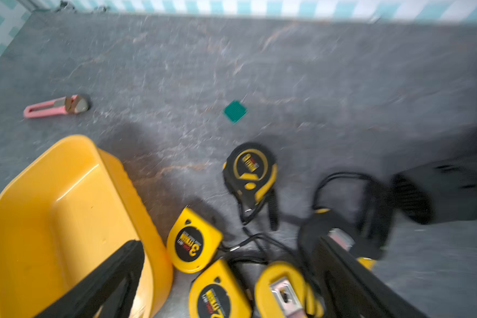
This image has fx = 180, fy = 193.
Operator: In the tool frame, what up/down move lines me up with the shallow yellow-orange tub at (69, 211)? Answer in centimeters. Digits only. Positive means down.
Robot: +11.9
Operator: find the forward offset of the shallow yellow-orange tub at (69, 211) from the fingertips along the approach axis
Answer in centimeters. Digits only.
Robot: 15.0
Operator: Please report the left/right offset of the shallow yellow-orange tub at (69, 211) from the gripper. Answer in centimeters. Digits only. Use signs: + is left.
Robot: +24.8
